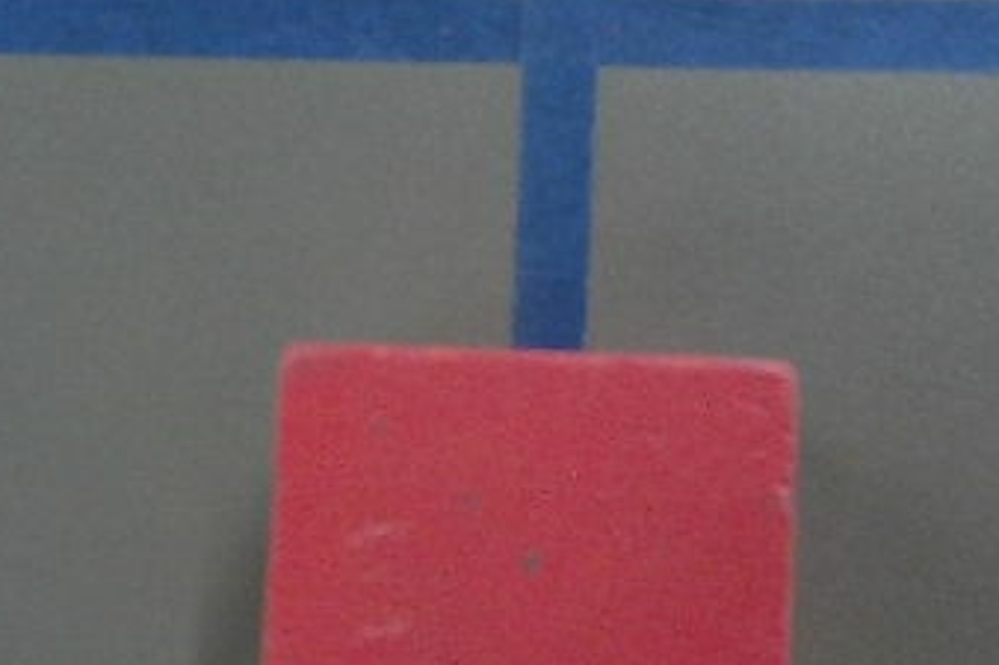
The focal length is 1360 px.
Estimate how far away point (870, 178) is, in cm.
18.1
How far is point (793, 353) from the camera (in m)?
0.181
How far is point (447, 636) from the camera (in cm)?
13.3
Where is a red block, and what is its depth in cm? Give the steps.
Location: (530, 613)
Edges: (271, 598), (788, 622)
Apparent span = sqrt((788 - 271)**2 + (622 - 598)**2) = 518 px
True span ~ 5.0 cm
Depth = focal length * true span / apparent span = 1360 * 5.0 / 518 = 13.1 cm
